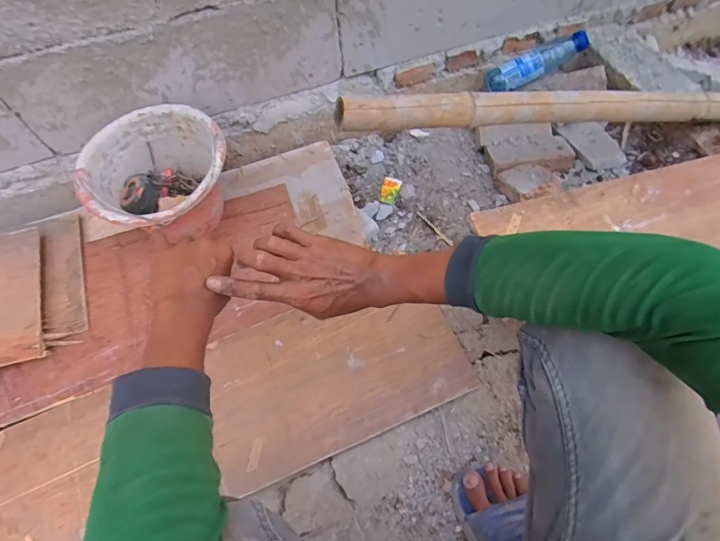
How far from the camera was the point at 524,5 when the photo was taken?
0.909 m

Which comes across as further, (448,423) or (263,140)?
(263,140)

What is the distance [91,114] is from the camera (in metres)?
0.798

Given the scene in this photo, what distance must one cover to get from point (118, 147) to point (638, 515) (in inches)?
35.99

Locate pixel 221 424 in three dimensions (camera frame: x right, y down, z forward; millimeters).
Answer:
(-228, 254, 716)

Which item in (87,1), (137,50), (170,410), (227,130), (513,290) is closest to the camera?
(170,410)

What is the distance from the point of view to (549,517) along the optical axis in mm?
401

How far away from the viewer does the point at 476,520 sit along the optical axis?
0.609 m

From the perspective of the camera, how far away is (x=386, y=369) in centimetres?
71.8

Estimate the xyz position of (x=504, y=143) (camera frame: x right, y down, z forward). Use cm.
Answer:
(31.5, -27.7, 94.7)

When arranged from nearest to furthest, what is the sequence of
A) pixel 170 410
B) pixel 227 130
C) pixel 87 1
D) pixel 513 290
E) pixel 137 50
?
pixel 170 410
pixel 513 290
pixel 87 1
pixel 137 50
pixel 227 130

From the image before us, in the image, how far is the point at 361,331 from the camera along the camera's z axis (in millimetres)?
758

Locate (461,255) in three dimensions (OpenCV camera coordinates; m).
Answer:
(0.094, -0.014, 0.403)

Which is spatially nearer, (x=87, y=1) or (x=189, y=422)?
(x=189, y=422)

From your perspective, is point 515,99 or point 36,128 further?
point 36,128

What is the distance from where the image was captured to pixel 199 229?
0.821 metres

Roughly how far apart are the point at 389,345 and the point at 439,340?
0.085m

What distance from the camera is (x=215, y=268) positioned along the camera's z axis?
47.6 centimetres

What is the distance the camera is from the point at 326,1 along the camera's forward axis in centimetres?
76.4

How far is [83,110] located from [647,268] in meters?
0.899

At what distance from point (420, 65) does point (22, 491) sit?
1.057 m

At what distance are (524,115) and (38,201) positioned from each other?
942 mm

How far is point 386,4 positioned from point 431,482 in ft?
2.749
